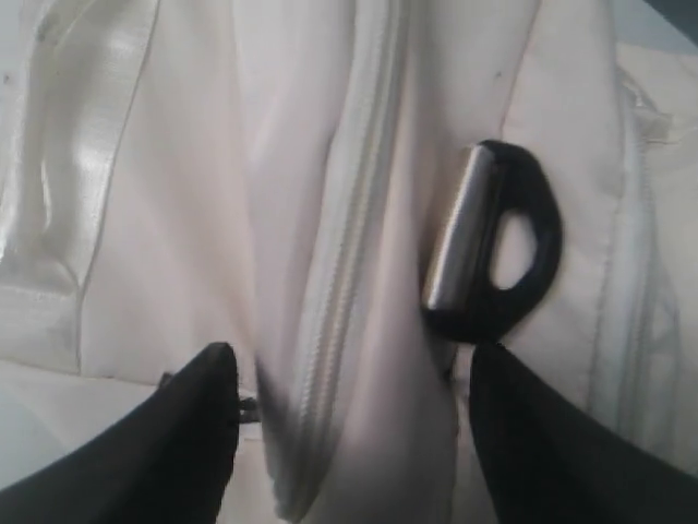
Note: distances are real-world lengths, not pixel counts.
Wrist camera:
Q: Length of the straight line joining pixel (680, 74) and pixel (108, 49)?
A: 394 millimeters.
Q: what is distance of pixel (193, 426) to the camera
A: 89 millimeters.
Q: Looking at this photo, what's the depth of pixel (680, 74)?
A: 406 millimeters.
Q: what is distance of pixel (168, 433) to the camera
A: 79 millimeters.
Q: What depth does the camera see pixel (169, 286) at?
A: 213 millimeters.
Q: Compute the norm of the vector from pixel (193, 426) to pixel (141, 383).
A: 127 millimeters.
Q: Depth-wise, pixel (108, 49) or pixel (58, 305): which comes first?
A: Pixel (58, 305).
